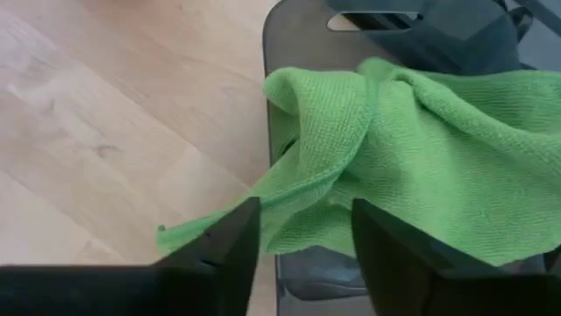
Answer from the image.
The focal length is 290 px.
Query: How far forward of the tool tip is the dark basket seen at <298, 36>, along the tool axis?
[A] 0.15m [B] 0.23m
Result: [A]
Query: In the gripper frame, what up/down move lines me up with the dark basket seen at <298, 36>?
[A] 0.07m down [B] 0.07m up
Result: [B]
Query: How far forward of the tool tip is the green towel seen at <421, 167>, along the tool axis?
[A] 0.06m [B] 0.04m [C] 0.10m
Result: [B]
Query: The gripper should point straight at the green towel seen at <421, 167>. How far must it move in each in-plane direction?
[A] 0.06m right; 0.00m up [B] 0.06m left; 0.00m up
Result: [A]
